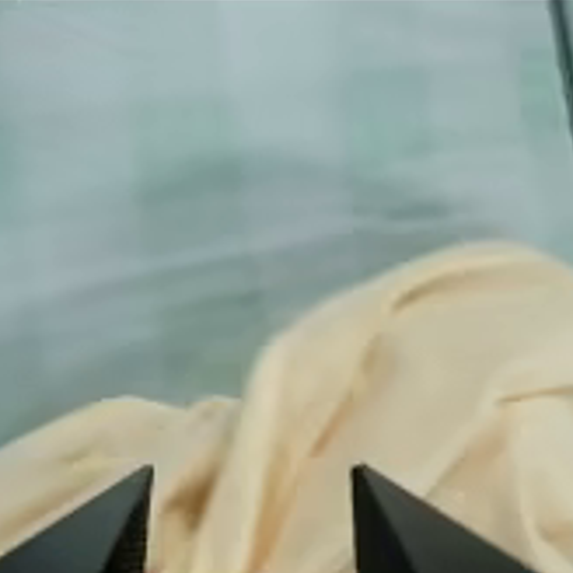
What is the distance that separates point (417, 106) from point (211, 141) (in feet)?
0.295

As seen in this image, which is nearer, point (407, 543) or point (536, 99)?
point (407, 543)

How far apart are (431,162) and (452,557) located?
0.739 feet

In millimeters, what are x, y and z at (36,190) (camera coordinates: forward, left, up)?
(289, 91, 35)

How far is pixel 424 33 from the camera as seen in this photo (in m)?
0.346

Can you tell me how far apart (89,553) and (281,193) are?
0.662ft

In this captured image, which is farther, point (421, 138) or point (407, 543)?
point (421, 138)

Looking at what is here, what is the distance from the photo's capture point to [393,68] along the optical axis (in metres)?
0.340

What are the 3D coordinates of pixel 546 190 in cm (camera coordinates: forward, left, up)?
(35.5, -11.2, 4.1)

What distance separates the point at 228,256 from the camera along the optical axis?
0.309 metres

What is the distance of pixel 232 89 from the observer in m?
0.317

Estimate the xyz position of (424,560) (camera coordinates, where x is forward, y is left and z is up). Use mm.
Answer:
(142, -25, -49)

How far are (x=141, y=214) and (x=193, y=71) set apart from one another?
0.060 metres

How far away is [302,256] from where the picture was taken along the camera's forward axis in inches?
12.52

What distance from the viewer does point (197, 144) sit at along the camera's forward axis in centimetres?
31.2

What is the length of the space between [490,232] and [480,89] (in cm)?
6.2

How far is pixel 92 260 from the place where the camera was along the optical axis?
293 millimetres

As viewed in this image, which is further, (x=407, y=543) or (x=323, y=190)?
(x=323, y=190)

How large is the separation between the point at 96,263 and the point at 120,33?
0.088 metres

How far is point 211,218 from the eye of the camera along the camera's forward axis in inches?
12.15

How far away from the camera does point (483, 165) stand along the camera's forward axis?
0.347 m
